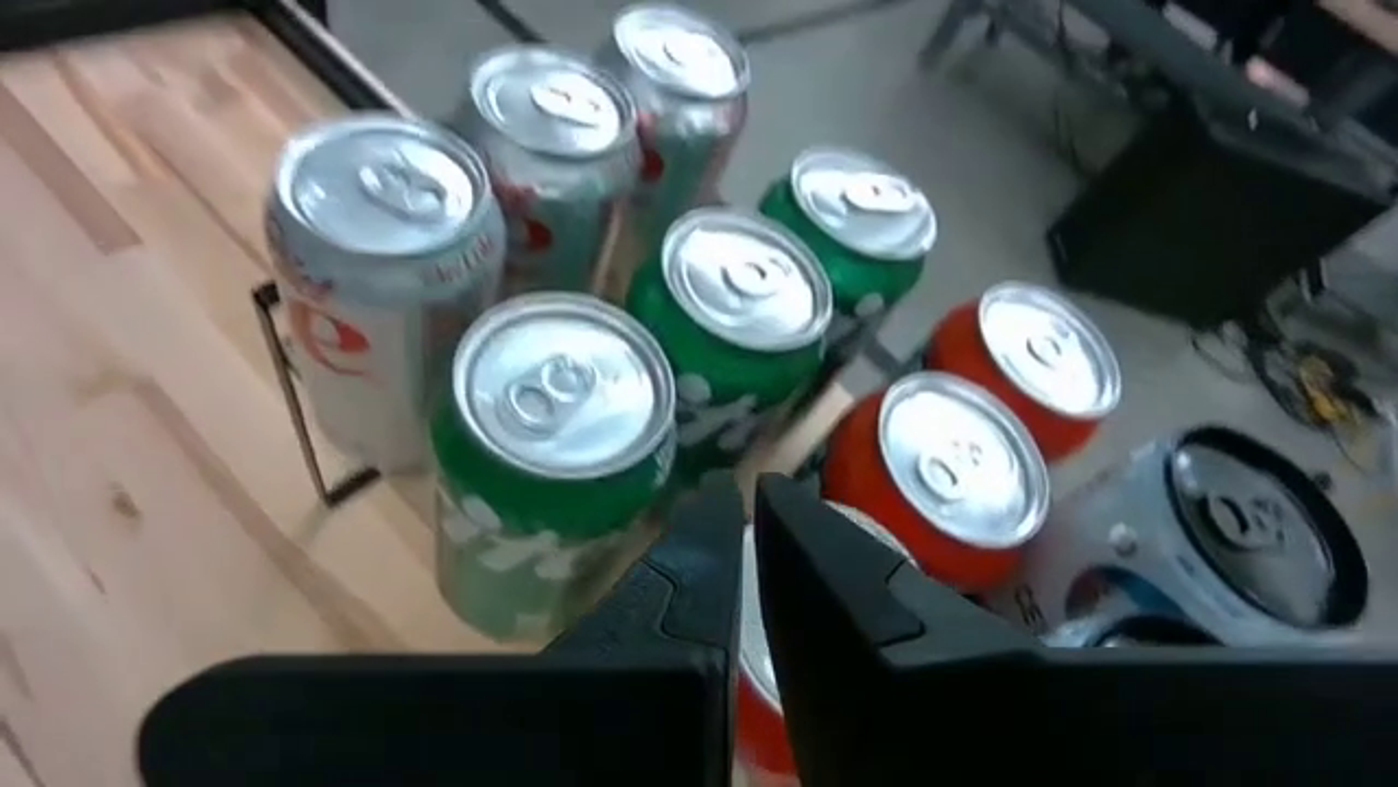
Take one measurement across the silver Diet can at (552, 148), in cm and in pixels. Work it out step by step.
Physical span ~ 8.0 cm
Opposite edges: (522, 46), (591, 274)
Span in the image = sqrt((591 - 522)**2 + (274 - 46)**2) = 238 px
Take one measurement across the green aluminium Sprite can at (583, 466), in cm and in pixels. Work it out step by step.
Physical span ~ 5.7 cm
Opposite edges: (437, 466), (669, 466)
Span in the image = 669 - 437 = 232 px
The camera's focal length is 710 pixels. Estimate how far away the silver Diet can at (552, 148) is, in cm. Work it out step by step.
Depth = focal length * physical span / span in the image = 710 * 8.0 / 238 = 23.9 cm
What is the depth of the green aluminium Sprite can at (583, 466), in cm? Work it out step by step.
Depth = focal length * physical span / span in the image = 710 * 5.7 / 232 = 17.4 cm
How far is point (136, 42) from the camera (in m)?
0.55
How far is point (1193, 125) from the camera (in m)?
1.78
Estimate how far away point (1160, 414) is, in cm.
197.6
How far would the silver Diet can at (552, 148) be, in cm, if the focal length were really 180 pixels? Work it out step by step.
Depth = focal length * physical span / span in the image = 180 * 8.0 / 238 = 6.1 cm
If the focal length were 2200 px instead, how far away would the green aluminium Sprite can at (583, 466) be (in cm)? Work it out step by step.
Depth = focal length * physical span / span in the image = 2200 * 5.7 / 232 = 54.1 cm
